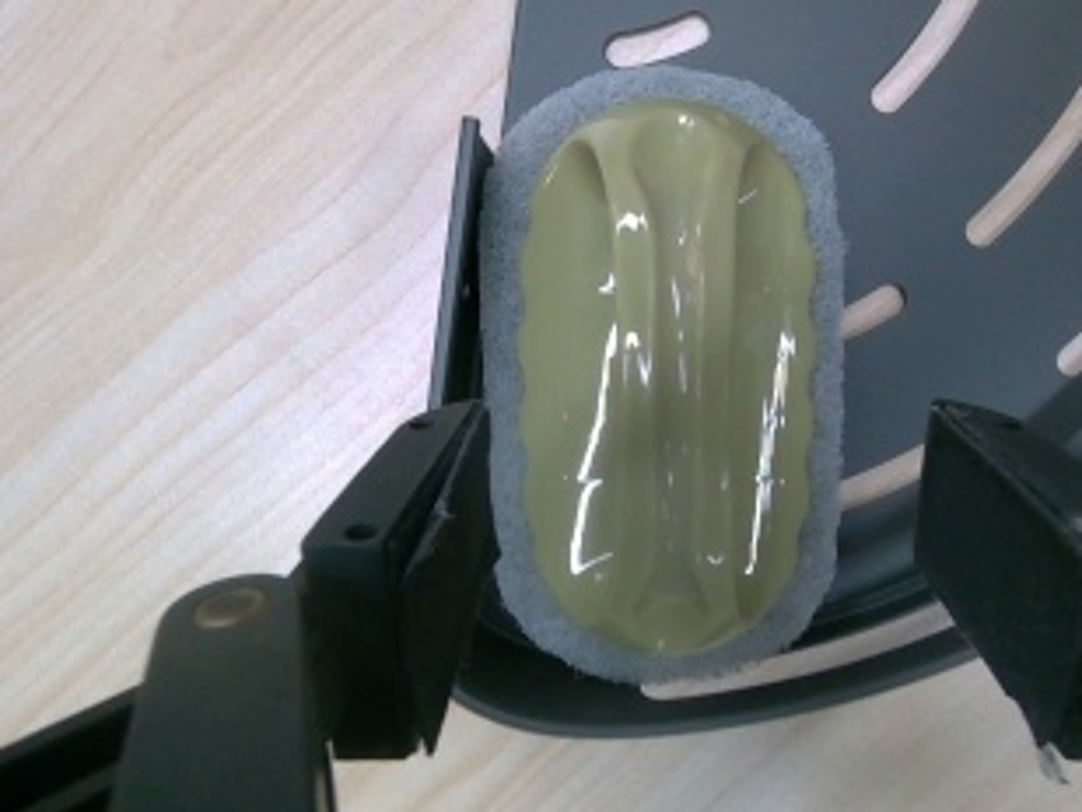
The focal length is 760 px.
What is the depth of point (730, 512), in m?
0.154
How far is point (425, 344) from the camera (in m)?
0.190
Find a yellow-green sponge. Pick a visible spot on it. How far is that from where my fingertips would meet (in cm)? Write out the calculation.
Where the fingertips would meet: at (695, 456), depth: about 11.4 cm
Yellow-green sponge: at (660, 390), depth: about 15.0 cm
Forward = object depth - fingertip depth = 15.0 - 11.4 = 3.6 cm
Right of the fingertips: about -0.4 cm
Down from the fingertips: about -1.1 cm
Straight-line distance = sqrt(forward^2 + right^2 + down^2) = sqrt(3.6^2 + (-0.4)^2 + (-1.1)^2) = 3.8 cm
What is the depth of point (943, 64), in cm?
18.4
